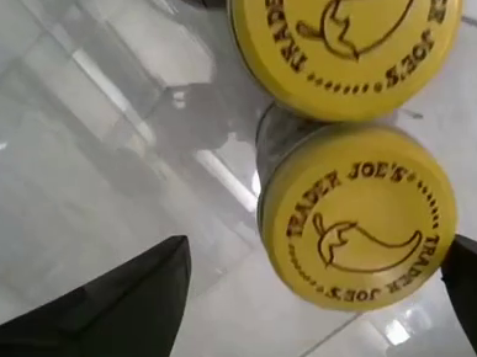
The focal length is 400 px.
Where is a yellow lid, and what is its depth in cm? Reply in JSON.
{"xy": [346, 22], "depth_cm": 8.3}
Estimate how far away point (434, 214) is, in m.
0.10
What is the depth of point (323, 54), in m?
0.09
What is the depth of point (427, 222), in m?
0.10
